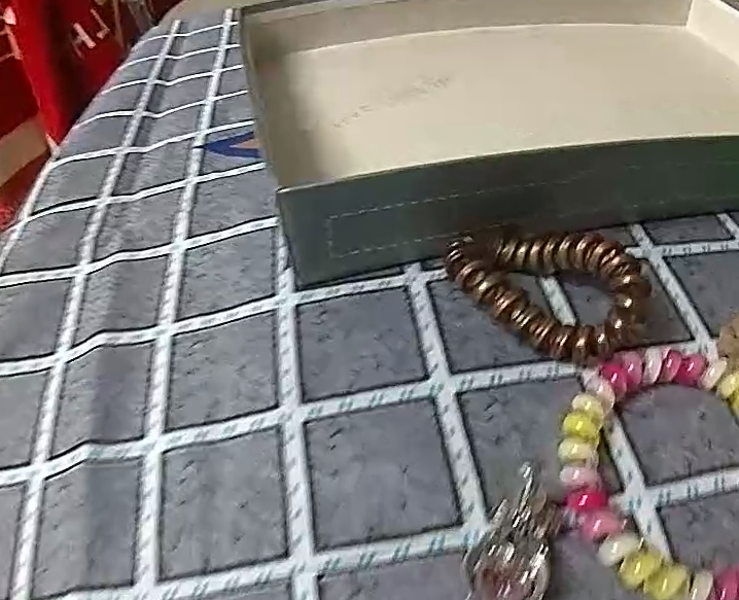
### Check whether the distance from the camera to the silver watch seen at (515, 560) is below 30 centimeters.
Yes

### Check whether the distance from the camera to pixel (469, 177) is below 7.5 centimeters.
No

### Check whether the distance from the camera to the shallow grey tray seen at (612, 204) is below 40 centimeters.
Yes

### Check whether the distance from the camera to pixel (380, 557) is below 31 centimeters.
Yes

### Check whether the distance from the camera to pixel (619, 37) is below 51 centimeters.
Yes

